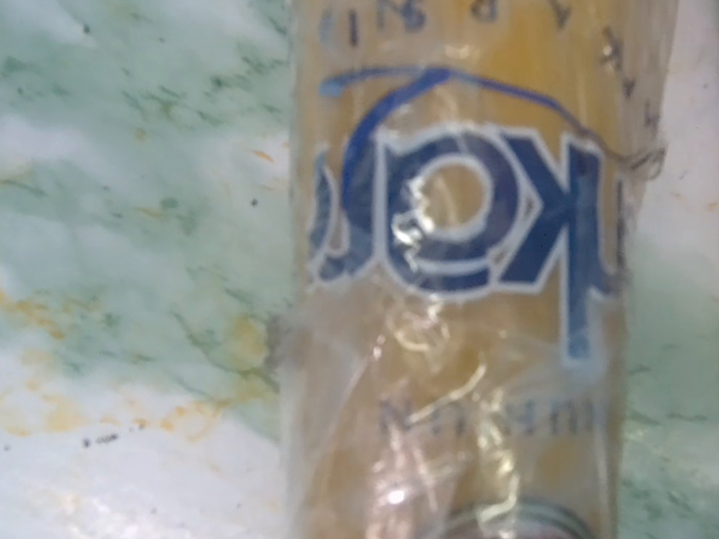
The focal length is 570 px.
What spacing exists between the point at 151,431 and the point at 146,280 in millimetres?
26

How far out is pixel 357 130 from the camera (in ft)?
0.215

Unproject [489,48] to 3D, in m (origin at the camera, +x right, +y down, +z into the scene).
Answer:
(0.015, -0.022, 0.063)

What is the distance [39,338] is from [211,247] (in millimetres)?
34

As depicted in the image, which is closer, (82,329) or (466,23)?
(466,23)

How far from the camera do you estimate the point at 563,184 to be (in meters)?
0.061

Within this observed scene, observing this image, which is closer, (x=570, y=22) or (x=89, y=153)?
(x=570, y=22)

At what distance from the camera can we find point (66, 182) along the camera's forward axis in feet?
0.381

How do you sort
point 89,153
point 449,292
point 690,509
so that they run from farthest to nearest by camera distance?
point 89,153 > point 690,509 > point 449,292

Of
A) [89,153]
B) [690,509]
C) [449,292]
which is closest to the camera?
[449,292]

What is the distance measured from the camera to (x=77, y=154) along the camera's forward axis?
0.117m

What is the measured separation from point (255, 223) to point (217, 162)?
0.013 meters

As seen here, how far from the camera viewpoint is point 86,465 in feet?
0.357

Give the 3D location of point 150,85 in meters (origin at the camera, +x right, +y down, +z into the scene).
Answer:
(-0.037, -0.031, 0.117)

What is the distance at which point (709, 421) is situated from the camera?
0.095m

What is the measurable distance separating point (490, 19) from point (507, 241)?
23mm

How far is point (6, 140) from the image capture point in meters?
0.119

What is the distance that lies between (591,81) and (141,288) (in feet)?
0.276

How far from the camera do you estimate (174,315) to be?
0.361 feet

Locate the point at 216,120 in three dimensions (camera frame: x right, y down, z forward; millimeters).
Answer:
(-25, -25, 114)

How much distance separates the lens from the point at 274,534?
103 mm

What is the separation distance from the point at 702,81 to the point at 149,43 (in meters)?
0.104
